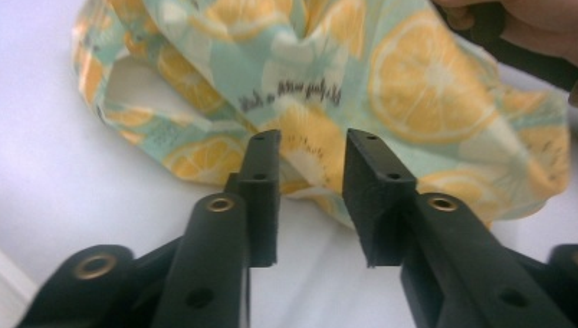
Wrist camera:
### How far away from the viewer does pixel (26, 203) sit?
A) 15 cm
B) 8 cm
A

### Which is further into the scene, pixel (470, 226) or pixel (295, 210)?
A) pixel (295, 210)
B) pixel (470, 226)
A

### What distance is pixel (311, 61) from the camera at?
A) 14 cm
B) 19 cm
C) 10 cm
A

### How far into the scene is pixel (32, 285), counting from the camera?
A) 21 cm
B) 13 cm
B

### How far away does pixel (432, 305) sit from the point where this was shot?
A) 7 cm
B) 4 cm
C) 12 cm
A

